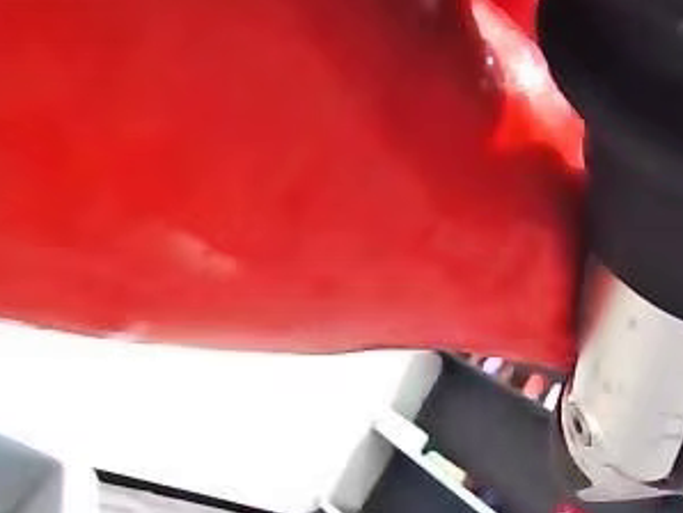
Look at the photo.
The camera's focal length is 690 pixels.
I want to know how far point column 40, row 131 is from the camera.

8.8 centimetres.

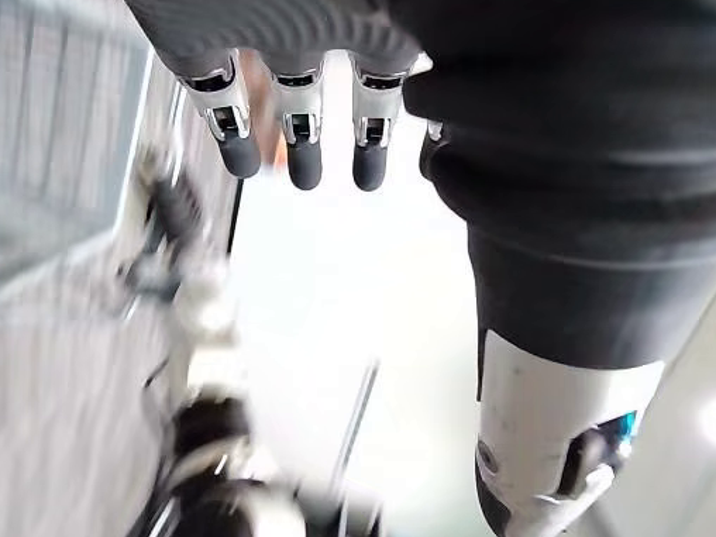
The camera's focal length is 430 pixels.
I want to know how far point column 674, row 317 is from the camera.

7.3 centimetres.

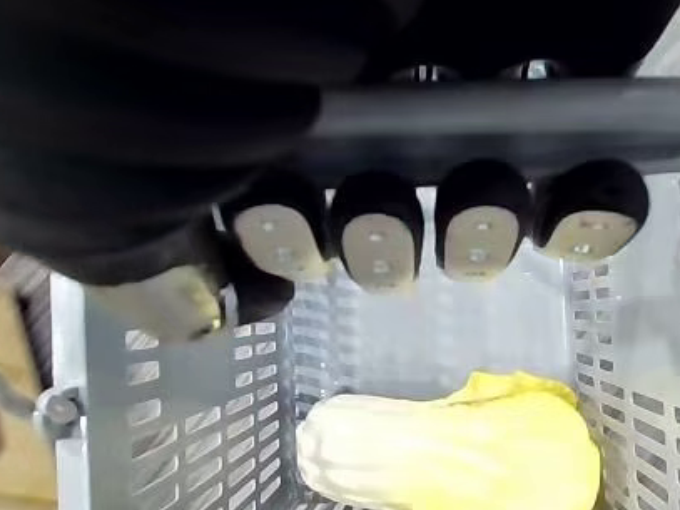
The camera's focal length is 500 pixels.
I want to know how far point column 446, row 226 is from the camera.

8.3 centimetres.

